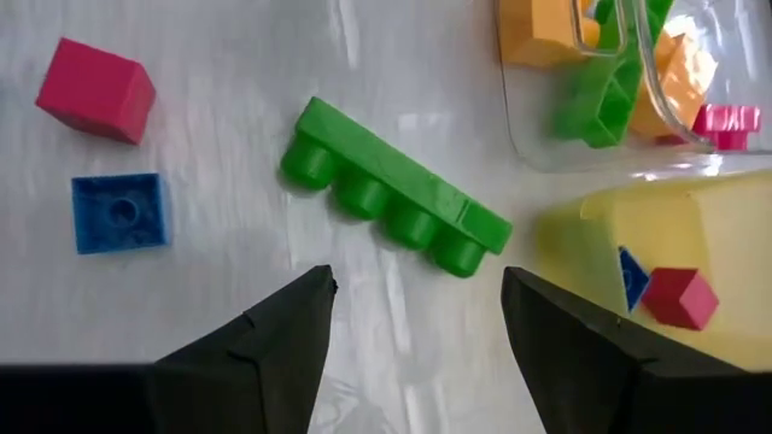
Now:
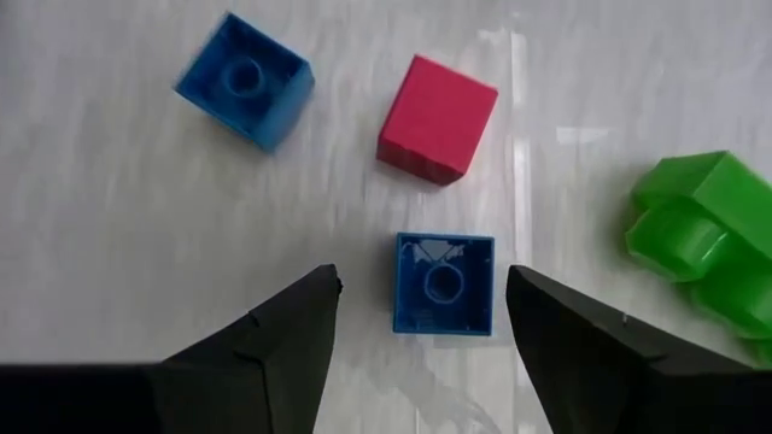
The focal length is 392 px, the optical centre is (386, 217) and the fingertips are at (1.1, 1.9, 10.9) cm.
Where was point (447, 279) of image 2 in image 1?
[124, 209]
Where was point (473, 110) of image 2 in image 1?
[117, 78]
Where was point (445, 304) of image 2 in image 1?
[125, 227]
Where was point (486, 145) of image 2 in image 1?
[166, 108]
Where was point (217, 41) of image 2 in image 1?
out of view
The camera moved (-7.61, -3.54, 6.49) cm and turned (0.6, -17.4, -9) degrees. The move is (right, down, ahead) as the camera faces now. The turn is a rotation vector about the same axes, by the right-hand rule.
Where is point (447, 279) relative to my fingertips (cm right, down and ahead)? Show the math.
Match in image 1: (124, 209)
Lens distortion: small
Corrected for the turn = (124, 209) rotated by (-0.6, 17.4, 9) degrees = (274, 187)
Disparity in x = 274 − 447 = -173 px
Pixels from centre = 274 − 386 = -112 px
Depth = (focal length × move right − pixels from centre × move ahead) / disparity = (392 × (-7.61) − (-112) × 6.49) / (-173) = (-2983.12 − (-726.88)) / (-173) = -2256.24 / (-173) = 13.0 cm
Right of the camera = (x − centre x) × depth / focal length = (447 − 386) × 13.0 / 392 = 2.0 cm
Down from the camera = (y − centre y) × depth / focal length = (279 − 217) × 13.0 / 392 = 2.1 cm
Offset = (right, down, depth) − fingertips = (2.0, 2.1, 13.0) − (1.1, 1.9, 10.9) = (0.9, 0.2, 2.1) cm
Between the fingers? no
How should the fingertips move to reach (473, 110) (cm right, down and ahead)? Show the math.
Match in image 1: (117, 78)
Lens distortion: small
Corrected for the turn = (117, 78) rotated by (-0.6, 17.4, 9) degrees = (286, 74)
Disparity in x = 286 − 473 = -187 px
Pixels from centre = 286 − 386 = -100 px
Depth = (focal length × move right − pixels from centre × move ahead) / disparity = (392 × (-7.61) − (-100) × 6.49) / (-187) = (-2983.12 − (-649)) / (-187) = -2334.12 / (-187) = 12.5 cm
Right of the camera = (x − centre x) × depth / focal length = (473 − 386) × 12.5 / 392 = 2.8 cm
Down from the camera = (y − centre y) × depth / focal length = (110 − 217) × 12.5 / 392 = -3.4 cm
Offset = (right, down, depth) − fingertips = (2.8, -3.4, 12.5) − (1.1, 1.9, 10.9) = (1.7, -5.3, 1.6) cm
Between the fingers? no
